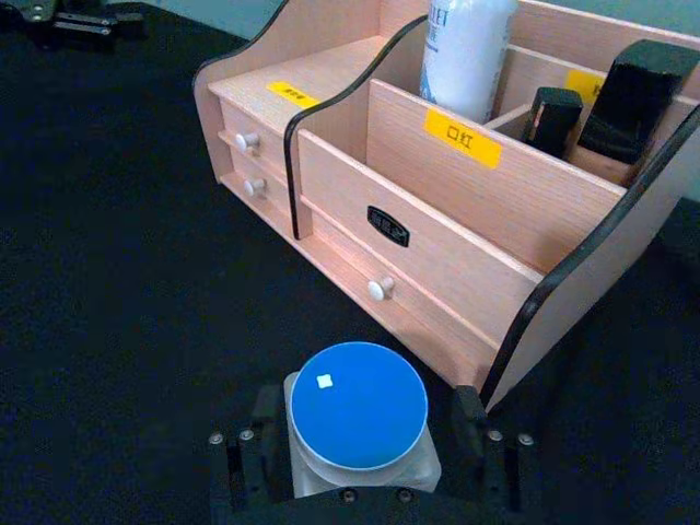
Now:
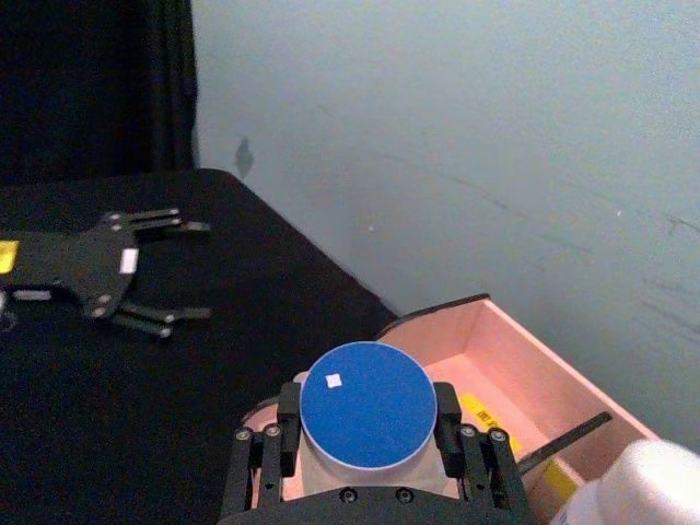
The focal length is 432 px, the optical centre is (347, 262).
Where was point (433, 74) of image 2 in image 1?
out of view
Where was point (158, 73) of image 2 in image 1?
out of view
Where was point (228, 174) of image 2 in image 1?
[142, 3]
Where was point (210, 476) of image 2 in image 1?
[188, 176]
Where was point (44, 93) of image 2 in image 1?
out of view
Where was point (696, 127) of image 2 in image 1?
out of view
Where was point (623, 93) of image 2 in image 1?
out of view
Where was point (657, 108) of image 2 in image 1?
out of view
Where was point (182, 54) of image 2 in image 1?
out of view
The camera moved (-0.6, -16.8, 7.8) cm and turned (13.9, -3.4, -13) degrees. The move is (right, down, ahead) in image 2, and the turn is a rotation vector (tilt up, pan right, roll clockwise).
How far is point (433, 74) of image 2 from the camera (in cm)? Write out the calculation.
Same point in image 1: out of view, so can't triangulate
Depth by eye ~ 39.8 cm
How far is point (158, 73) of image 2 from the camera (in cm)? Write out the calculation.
Same point in image 1: out of view, so can't triangulate
Depth by eye ~ 79.6 cm
